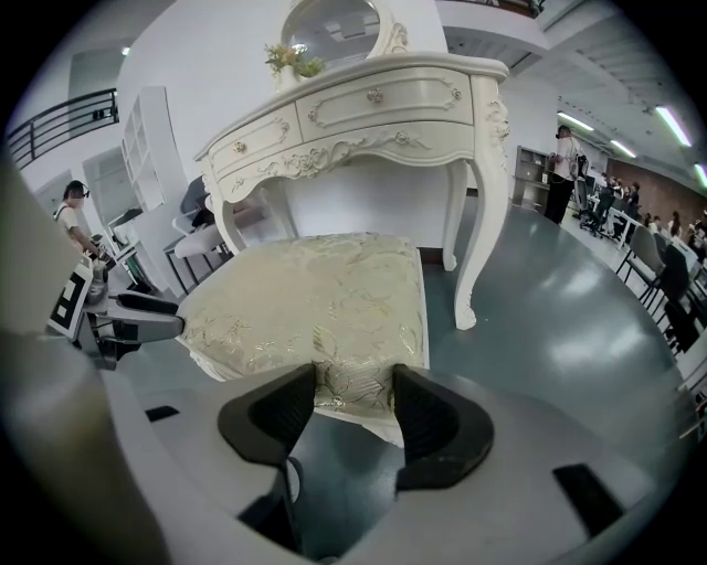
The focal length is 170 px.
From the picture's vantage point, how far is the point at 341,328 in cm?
11.8

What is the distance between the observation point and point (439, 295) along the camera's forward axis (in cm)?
70.4

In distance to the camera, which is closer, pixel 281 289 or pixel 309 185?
pixel 281 289

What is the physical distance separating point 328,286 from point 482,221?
1.334ft

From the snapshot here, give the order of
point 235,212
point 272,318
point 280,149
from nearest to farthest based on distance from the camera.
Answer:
point 272,318, point 280,149, point 235,212

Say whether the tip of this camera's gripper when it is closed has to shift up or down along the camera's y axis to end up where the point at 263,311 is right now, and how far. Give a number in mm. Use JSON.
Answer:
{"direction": "up", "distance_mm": 30}

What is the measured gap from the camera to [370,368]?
102 mm

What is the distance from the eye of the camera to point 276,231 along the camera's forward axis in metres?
1.021

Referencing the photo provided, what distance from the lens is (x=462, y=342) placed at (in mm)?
514

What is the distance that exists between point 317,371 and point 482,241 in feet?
1.513

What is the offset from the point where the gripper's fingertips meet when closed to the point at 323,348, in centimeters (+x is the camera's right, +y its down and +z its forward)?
(-1.5, -0.9, 0.4)

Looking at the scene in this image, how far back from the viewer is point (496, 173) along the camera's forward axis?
0.845ft

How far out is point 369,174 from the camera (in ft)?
2.300

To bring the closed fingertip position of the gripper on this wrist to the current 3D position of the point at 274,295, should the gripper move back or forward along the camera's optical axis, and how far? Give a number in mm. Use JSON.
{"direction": "forward", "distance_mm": 34}

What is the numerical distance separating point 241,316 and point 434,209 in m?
0.852

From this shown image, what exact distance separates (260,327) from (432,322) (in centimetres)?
62.7

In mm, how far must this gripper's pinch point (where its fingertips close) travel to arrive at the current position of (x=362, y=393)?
25

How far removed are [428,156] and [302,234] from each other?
0.887 m

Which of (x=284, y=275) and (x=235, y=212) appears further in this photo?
(x=235, y=212)

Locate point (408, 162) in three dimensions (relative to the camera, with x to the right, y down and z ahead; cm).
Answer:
(11.3, -26.1, 30.2)

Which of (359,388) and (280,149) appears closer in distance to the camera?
(359,388)

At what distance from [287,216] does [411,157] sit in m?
0.833

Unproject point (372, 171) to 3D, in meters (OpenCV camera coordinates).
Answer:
(0.081, -0.526, 0.687)

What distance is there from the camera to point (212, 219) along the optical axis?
2.291ft

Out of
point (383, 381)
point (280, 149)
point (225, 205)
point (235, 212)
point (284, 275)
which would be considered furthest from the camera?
point (235, 212)

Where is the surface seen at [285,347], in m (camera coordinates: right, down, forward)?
(-0.051, 0.046, 0.113)

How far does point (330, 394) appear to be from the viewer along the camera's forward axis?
104mm
